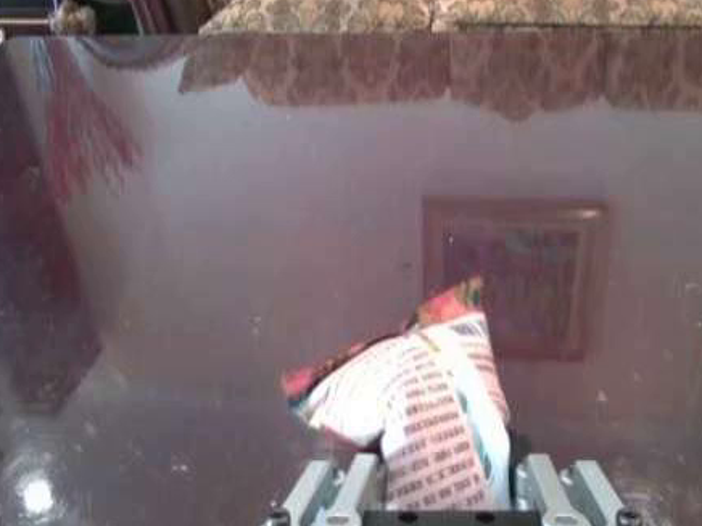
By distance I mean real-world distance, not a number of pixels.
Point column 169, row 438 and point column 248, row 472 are 5 centimeters apart.
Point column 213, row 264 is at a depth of 37 centimeters.
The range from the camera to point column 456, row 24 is 108 centimeters.
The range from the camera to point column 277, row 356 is 29 centimeters.
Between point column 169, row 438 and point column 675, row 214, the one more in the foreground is point column 169, row 438.
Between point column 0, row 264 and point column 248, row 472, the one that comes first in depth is point column 248, row 472.
